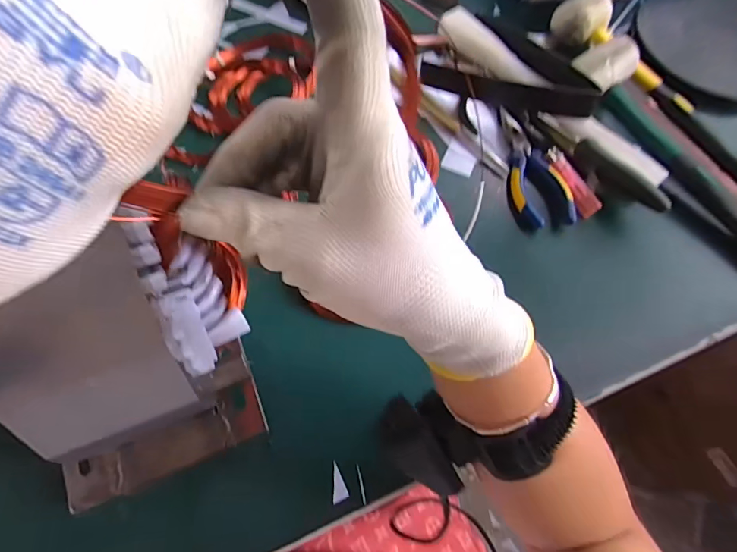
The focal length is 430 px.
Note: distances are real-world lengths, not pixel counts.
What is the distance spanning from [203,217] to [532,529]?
0.262m

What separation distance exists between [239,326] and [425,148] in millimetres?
267

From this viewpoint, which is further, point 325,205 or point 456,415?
point 456,415

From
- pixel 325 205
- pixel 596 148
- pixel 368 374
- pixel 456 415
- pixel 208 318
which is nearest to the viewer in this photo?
pixel 325 205

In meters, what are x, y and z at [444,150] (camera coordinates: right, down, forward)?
(0.080, -0.134, 0.468)

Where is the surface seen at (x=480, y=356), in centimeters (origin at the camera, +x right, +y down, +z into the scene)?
(4.7, 3.4, 18.5)

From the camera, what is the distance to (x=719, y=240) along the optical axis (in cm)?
46.8

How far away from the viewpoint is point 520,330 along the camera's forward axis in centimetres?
18.7

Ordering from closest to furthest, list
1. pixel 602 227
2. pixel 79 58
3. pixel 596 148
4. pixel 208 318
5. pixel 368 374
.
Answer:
pixel 79 58 → pixel 208 318 → pixel 368 374 → pixel 596 148 → pixel 602 227

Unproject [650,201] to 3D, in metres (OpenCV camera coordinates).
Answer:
(0.277, -0.074, 0.441)

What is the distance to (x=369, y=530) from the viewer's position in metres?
0.448

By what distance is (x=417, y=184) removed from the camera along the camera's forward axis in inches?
6.10

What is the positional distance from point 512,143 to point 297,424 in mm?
356

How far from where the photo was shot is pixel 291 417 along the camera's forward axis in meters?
0.336

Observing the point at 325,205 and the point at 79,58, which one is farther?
the point at 325,205

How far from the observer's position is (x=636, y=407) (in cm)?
116.7

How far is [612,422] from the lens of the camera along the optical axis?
49.05 inches

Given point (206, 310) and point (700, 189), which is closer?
point (206, 310)

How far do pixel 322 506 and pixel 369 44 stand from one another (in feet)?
0.998

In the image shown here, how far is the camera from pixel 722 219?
17.95 inches

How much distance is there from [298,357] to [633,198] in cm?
37.5

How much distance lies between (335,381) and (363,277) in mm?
211

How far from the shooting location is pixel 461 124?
471 millimetres
